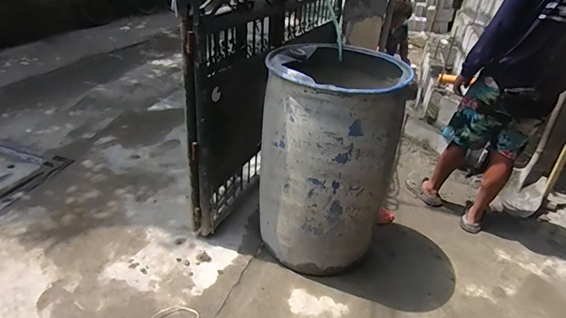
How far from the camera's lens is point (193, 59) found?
4.525 feet

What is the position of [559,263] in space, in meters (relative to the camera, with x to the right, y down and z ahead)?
(1.421, 0.539, 1.910)

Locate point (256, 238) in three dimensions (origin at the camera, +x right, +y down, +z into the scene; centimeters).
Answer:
(-13.3, 40.6, 190.2)

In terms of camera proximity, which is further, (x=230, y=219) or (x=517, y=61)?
(x=230, y=219)

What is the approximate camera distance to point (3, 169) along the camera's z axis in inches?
88.93

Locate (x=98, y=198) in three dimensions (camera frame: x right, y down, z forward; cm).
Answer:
(-102.3, 21.9, 206.6)

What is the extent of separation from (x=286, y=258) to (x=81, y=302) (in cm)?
86.2

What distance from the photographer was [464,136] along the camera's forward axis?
6.385 feet

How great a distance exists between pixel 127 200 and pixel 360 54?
1467mm

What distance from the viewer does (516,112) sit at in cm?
175.0

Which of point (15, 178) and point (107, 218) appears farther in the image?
point (15, 178)

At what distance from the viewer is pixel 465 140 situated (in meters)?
1.950

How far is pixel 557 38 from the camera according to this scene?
1.514 meters

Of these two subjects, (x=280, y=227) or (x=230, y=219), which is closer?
(x=280, y=227)

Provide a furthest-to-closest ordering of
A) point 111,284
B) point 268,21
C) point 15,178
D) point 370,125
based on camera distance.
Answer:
point 15,178 → point 268,21 → point 111,284 → point 370,125

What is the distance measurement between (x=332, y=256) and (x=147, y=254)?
2.851 feet

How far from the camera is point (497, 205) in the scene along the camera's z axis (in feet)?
7.427

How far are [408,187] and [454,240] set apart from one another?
0.470 metres

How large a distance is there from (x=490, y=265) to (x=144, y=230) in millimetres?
1749

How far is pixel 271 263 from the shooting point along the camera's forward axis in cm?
174.7

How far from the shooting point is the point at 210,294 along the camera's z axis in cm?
157.9

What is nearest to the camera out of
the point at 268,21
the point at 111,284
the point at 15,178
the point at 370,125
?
the point at 370,125

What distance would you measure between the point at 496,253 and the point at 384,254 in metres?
0.613
